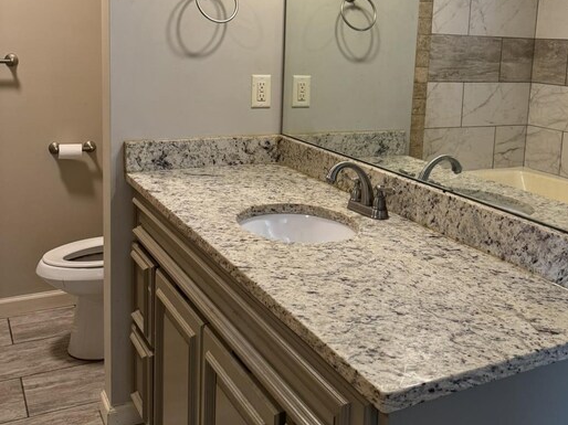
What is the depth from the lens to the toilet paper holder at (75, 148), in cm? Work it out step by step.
Edge pixels: (48, 150), (96, 148)
True size across the line of sight ≈ 22.2 cm
Size in the image = √((96 − 48)² + (150 − 148)²) = 48 px
Focal length ≈ 660 px
Distance from the camera = focal length × true size / size in the image = 660 × 22.2 / 48 = 305.2 cm
